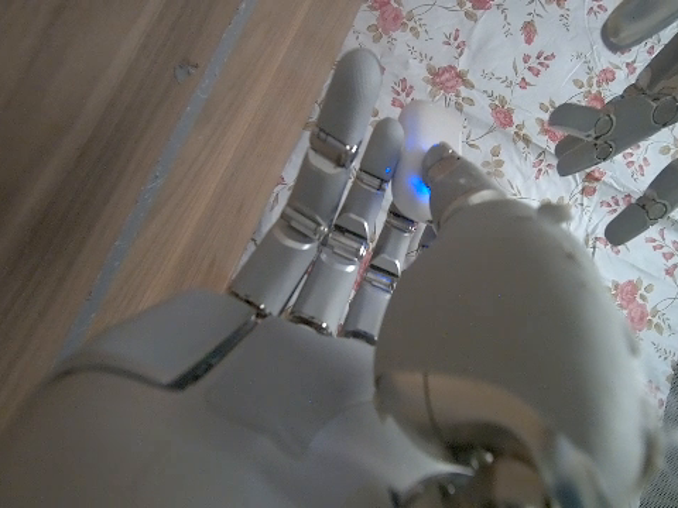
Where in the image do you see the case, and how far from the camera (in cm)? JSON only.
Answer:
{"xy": [423, 130], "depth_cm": 13.5}

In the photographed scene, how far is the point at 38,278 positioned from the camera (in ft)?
0.802

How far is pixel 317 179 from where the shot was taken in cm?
10.5

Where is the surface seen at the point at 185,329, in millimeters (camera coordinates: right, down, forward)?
(-32, 15, 72)

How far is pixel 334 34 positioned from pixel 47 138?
1.544 feet

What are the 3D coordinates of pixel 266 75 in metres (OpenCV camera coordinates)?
(-0.084, -0.200, 0.408)

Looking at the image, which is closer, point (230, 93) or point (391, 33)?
point (230, 93)

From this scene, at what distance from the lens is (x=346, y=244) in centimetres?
12.2

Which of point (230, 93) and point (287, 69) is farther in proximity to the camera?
point (287, 69)

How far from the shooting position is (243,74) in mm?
364

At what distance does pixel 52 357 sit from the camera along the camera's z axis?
28.1 cm

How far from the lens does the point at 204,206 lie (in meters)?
0.395

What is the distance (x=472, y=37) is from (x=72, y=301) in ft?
2.370

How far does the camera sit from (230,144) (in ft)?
1.296

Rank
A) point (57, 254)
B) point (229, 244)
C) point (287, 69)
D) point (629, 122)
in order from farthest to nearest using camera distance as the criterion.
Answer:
point (229, 244)
point (287, 69)
point (57, 254)
point (629, 122)

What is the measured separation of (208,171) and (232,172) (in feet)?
0.166

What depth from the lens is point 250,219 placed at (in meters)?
0.531

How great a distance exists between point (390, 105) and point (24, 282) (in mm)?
548
